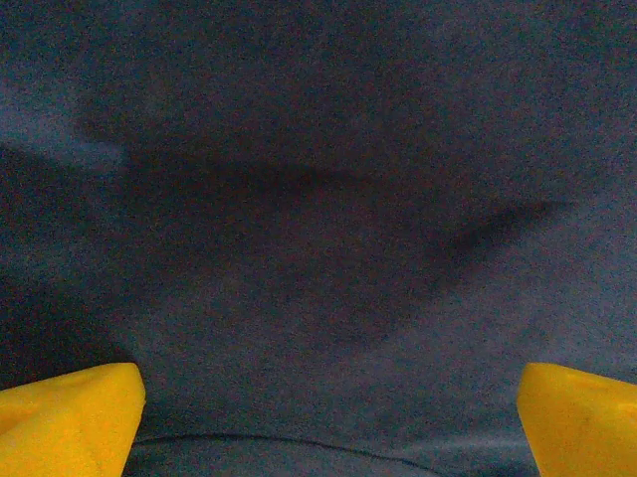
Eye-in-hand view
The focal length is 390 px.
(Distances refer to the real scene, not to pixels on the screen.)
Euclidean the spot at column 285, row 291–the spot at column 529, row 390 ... 2.4 in
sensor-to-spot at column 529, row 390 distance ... 3.5 in
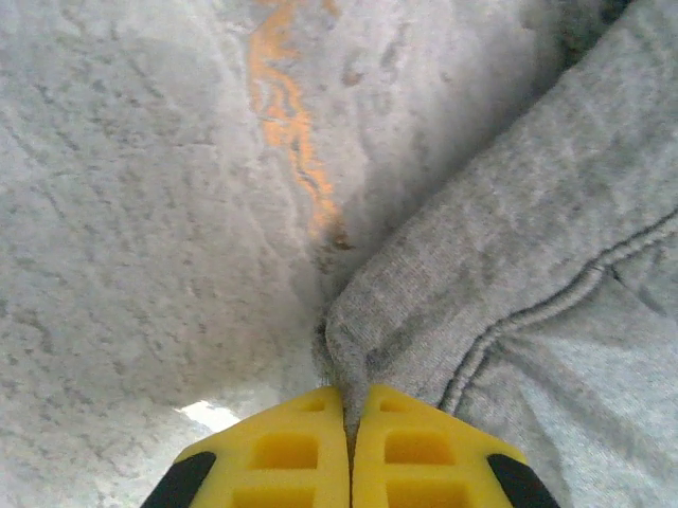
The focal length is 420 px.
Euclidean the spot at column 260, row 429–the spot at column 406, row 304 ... 1.8 in
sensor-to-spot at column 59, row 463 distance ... 3.3 in
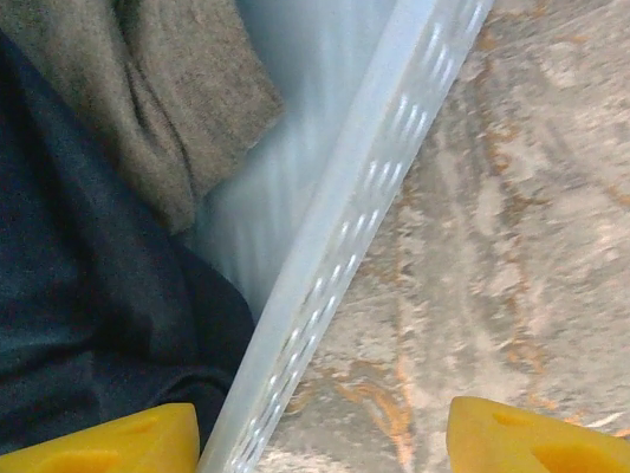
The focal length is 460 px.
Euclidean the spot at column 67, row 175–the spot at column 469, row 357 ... 5.3 in
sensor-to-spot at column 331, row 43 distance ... 6.1 in
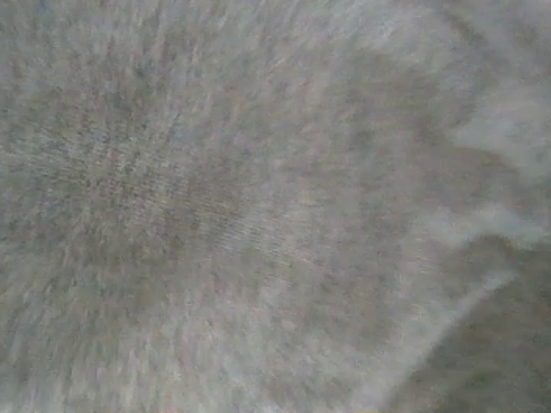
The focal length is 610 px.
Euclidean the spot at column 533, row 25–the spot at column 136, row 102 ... 5.5 in
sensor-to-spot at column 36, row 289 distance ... 5.8 in
